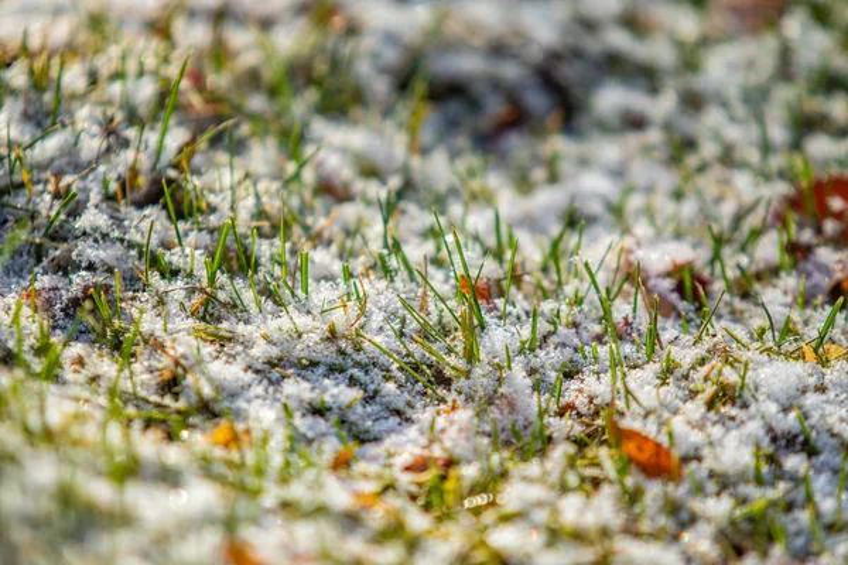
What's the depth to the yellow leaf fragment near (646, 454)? 320 millimeters.
